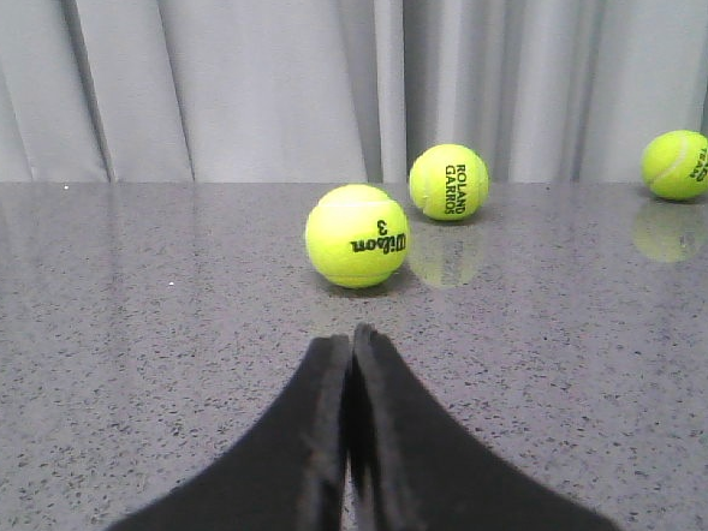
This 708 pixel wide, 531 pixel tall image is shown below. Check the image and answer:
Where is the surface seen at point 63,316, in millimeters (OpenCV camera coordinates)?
(-175, 31, 358)

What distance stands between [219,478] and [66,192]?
62.9 centimetres

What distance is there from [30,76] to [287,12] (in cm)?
27.4

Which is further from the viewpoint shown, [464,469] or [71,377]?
[71,377]

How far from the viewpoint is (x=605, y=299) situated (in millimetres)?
369

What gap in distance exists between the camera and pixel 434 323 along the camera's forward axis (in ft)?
1.122

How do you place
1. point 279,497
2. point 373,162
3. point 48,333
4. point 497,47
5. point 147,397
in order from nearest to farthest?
1. point 279,497
2. point 147,397
3. point 48,333
4. point 497,47
5. point 373,162

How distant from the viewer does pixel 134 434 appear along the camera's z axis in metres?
0.255

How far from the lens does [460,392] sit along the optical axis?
28.0 cm

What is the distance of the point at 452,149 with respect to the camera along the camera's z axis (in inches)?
19.45

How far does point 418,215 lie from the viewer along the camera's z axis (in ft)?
1.754

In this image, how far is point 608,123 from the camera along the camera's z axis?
0.631 metres

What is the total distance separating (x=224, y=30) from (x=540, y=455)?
50.8 cm

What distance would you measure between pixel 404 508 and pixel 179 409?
0.745 feet

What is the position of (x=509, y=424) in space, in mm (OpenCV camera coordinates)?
(67, 68, 258)

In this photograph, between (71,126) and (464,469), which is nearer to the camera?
(464,469)

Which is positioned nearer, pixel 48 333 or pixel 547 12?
pixel 48 333

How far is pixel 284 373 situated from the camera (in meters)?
0.297

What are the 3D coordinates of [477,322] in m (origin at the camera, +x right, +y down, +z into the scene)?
(0.071, 0.033, 0.343)

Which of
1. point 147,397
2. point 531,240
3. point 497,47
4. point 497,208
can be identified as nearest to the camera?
point 147,397

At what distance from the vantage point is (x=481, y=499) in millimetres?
64

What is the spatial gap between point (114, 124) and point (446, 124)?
352mm

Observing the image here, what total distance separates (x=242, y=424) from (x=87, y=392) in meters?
0.082
